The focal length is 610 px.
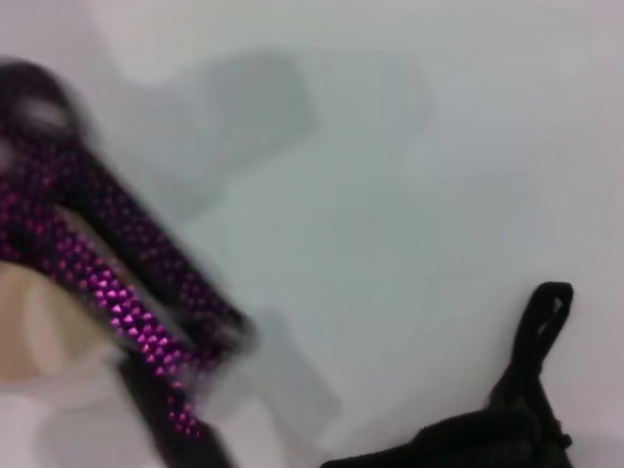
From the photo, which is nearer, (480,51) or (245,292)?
(245,292)

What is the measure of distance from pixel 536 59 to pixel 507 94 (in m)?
0.030

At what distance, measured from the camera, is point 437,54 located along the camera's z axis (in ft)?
1.024

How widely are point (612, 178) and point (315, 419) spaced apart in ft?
0.600

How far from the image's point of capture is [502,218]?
275 mm

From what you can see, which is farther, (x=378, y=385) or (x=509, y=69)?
(x=509, y=69)

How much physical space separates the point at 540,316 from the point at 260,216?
0.124 metres

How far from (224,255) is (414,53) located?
0.147m

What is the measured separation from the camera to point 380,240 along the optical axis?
0.856 ft

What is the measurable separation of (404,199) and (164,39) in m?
0.136

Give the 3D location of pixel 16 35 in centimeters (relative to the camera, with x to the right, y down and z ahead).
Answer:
(-13.4, -9.0, 28.1)

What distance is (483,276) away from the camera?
0.852 feet

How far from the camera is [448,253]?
263 millimetres

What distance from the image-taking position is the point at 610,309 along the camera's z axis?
0.852 feet

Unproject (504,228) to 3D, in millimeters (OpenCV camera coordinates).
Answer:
(86, -2, 273)

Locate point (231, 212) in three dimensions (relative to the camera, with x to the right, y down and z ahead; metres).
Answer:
(-0.034, -0.009, 0.256)

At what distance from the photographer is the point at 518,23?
1.077ft

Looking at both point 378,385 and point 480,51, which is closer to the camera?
point 378,385

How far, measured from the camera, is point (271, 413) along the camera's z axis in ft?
0.739

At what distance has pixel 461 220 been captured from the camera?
272 mm

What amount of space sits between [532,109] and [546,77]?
2.4cm
